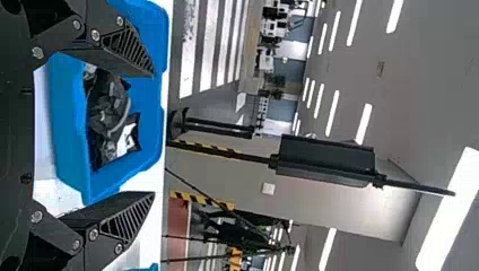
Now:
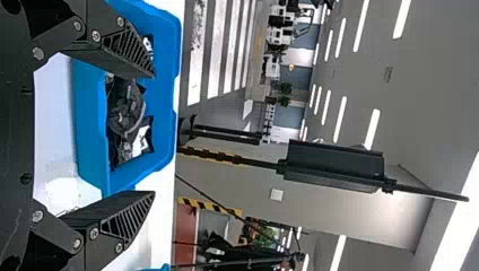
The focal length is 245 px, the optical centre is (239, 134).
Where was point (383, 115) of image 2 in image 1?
[375, 110]
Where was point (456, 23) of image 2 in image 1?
[449, 19]
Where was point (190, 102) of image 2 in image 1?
[182, 94]
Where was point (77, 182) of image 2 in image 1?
[55, 184]
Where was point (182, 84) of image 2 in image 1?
[172, 77]
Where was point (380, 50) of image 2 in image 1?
[373, 44]
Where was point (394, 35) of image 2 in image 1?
[388, 30]
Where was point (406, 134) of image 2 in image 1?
[396, 129]
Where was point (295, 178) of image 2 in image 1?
[287, 173]
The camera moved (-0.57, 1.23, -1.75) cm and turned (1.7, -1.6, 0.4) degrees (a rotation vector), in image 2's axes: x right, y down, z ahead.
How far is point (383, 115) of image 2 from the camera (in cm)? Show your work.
Same point in image 1: (375, 110)
Lens distortion: small
With the camera's turn undone = (375, 110) rotated by (-1.7, 1.6, -0.4) degrees = (384, 116)
Parallax in x = 384 - 383 = 1 px, too small to triangulate
Depth ≈ 398.4 cm
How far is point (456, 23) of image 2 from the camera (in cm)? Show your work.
Same point in image 1: (449, 19)
Lens distortion: small
With the camera's turn undone = (449, 19) rotated by (-1.7, 1.6, -0.4) degrees = (457, 24)
Parallax in x = 457 - 456 = 1 px, too small to triangulate
Depth ≈ 261.6 cm
